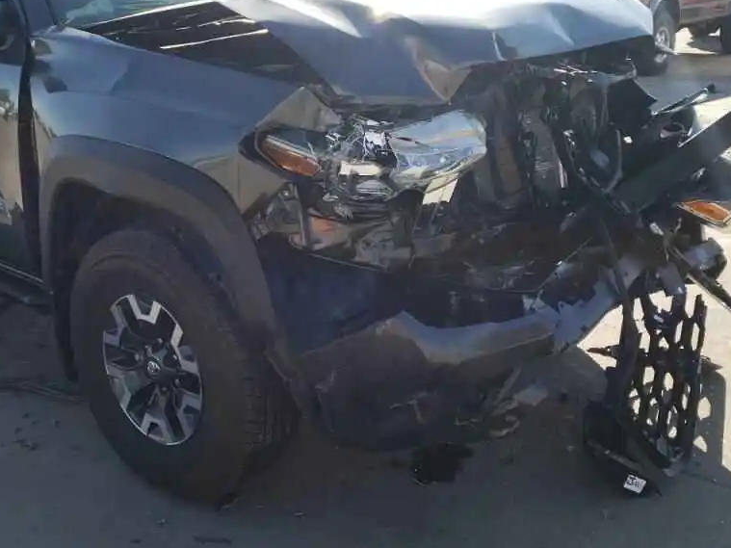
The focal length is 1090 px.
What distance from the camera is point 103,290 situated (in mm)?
3502

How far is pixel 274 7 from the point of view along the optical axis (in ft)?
10.2

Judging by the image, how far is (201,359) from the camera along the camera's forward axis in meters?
3.23

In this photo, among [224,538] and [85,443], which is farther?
[85,443]

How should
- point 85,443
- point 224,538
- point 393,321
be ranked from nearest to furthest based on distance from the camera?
point 393,321 → point 224,538 → point 85,443

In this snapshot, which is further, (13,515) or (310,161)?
(13,515)

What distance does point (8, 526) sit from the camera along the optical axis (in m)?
3.49

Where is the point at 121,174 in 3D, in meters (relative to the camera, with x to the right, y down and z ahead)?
(-0.74, -0.30, 3.26)

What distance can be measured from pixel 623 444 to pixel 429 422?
35.6 inches

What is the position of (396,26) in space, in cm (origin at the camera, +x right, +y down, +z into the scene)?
(8, -69, 304)

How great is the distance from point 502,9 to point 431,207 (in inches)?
26.1

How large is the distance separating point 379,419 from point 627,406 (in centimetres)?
100

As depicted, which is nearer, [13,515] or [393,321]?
[393,321]

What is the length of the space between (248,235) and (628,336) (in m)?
1.28

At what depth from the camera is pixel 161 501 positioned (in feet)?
11.9

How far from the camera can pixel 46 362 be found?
15.8 feet

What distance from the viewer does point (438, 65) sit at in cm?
298

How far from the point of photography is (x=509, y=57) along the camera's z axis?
10.3 ft

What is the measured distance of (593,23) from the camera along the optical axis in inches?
139

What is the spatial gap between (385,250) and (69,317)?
1315 millimetres

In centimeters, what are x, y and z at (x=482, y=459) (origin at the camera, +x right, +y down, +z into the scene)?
(41, 66, 390)

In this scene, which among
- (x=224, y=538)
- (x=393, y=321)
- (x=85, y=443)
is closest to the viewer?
(x=393, y=321)

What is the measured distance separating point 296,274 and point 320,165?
32 cm
